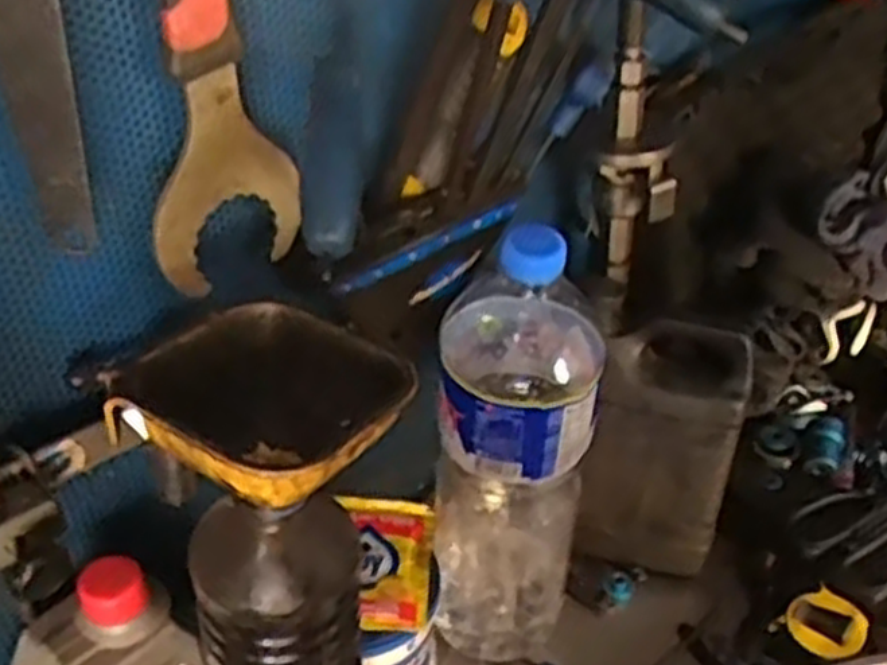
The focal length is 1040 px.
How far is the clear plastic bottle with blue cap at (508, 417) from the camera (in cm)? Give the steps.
Edges: (525, 223), (514, 661)
Physical size ≈ 25.8 cm
Apparent size = √((525 − 514)² + (661 − 223)²) = 438 px
Depth = focal length × physical size ÷ apparent size = 1040 × 25.8 ÷ 438 = 61.3 cm
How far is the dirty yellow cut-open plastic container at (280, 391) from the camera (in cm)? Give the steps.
Edges: (131, 360), (357, 459)
Physical size ≈ 9.7 cm
Apparent size = √((357 − 131)² + (459 − 360)²) = 247 px
Depth = focal length × physical size ÷ apparent size = 1040 × 9.7 ÷ 247 = 40.8 cm
